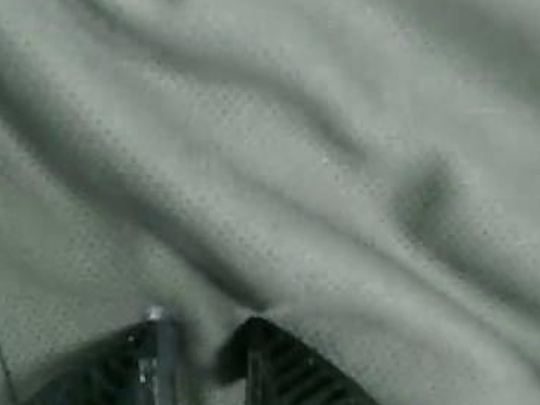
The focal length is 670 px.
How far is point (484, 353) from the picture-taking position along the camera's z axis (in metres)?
0.135

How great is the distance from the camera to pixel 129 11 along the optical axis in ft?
0.381

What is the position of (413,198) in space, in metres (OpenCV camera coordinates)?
(0.027, -0.001, 0.131)

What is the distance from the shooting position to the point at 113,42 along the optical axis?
4.66 inches

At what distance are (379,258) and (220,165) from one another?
0.117 feet

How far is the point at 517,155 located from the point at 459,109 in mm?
14

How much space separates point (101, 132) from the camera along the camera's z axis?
0.115 metres

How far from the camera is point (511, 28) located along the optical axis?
0.125 m

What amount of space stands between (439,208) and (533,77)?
2.8cm

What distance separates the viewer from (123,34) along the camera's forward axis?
0.118 metres

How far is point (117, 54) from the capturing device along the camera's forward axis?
4.67 inches

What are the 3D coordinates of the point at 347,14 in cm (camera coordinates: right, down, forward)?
(1.4, -3.3, 12.4)

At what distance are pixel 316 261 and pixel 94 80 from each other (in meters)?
0.051

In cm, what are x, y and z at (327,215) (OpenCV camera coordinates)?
(1.1, 0.3, 12.9)

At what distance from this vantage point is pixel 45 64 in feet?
0.371

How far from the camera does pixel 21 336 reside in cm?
12.4

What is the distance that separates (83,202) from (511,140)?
0.266 feet

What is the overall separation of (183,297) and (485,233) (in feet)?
0.191
